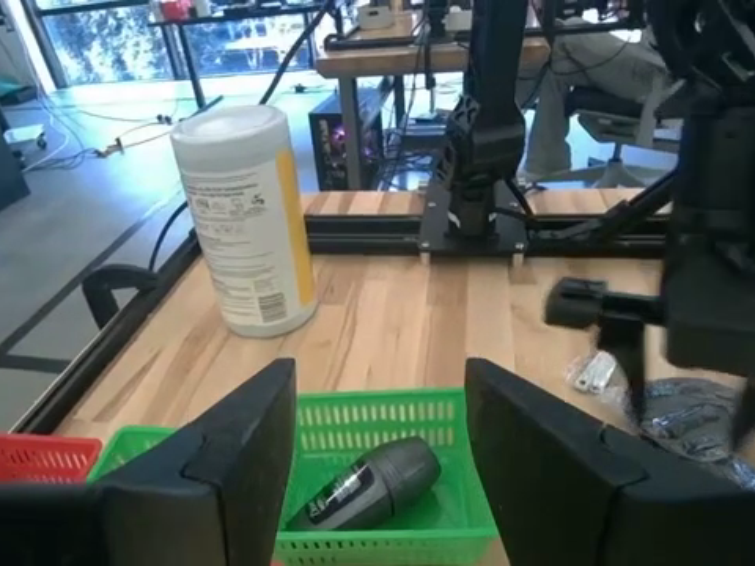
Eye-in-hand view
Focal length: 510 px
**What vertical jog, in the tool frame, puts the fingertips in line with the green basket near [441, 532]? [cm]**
Down: 17.6 cm.

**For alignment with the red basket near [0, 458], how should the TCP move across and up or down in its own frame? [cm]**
Left: 27.4 cm; down: 20.1 cm.

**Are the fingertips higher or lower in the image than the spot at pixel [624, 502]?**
Higher.

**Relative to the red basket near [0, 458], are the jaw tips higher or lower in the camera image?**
Higher.

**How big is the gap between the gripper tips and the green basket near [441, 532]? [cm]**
22.4 cm.

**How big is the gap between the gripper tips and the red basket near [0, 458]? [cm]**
40.7 cm.

